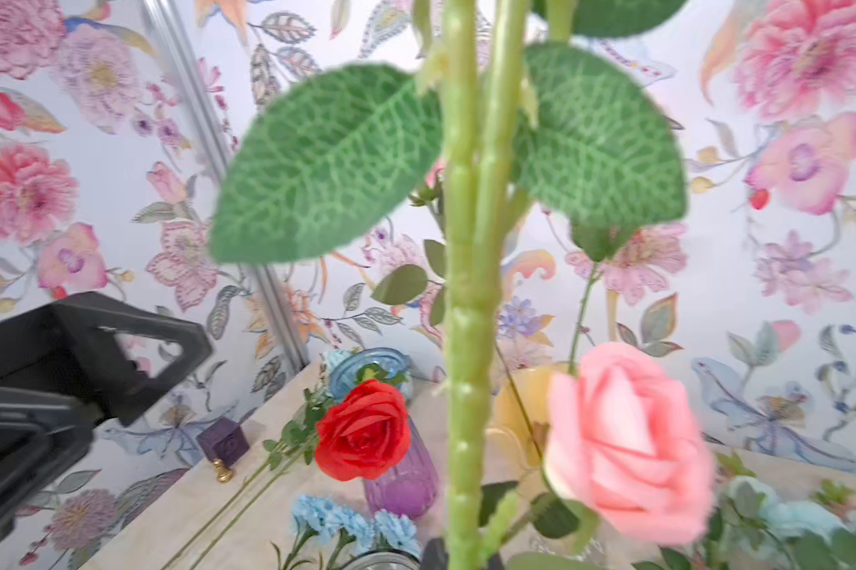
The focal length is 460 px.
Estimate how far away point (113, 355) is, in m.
0.221
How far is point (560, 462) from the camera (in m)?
0.163
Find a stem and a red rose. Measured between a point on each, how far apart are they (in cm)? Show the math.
Stem: at (593, 277), depth: about 62.0 cm
Red rose: at (366, 424), depth: about 36.3 cm
Offset across the image: about 28.6 cm
Depth offset = 62.0 - 36.3 = 25.7 cm
Distance = sqrt(offset across the image^2 + depth offset^2) = sqrt(28.6^2 + 25.7^2) = 38.5 cm
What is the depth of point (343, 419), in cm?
36.6
